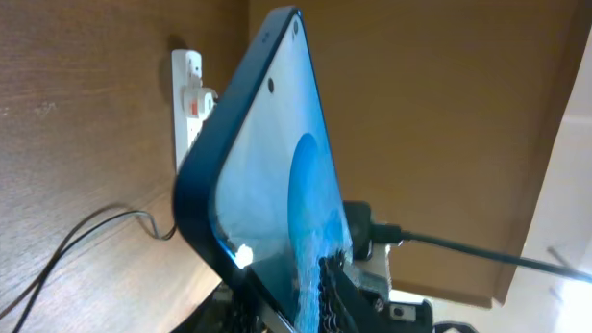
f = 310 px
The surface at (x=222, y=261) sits 0.063 metres from the camera.
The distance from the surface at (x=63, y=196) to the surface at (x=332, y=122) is 0.653 metres.
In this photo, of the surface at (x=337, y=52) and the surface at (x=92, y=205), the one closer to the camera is the surface at (x=92, y=205).
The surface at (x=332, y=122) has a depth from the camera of 0.852 metres.
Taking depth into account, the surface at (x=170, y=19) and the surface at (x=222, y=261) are 0.499 metres apart.
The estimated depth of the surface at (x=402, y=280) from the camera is 0.955 metres.
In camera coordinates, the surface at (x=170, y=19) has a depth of 0.465 metres.
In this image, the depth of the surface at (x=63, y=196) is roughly 0.311 metres.
